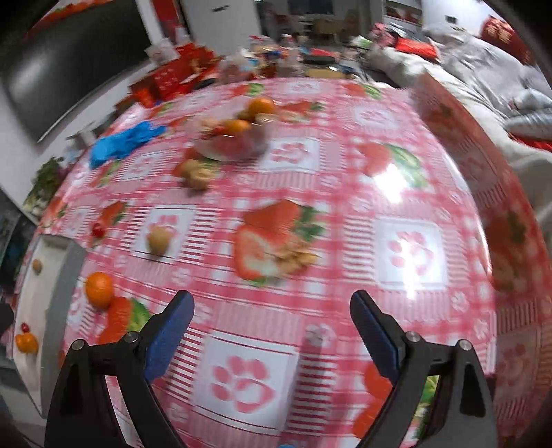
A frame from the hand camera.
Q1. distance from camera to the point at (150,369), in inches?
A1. Approx. 2.3 inches.

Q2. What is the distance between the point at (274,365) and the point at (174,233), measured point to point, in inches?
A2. Approx. 6.4 inches.

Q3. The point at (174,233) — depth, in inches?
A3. Approx. 8.2 inches.

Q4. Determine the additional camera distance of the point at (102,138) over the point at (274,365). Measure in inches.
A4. Approx. 9.4 inches.

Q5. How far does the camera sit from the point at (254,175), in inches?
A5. Approx. 9.2 inches.

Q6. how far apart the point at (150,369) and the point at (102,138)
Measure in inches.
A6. Approx. 22.7 inches.

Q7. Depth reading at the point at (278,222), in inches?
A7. Approx. 7.7 inches.

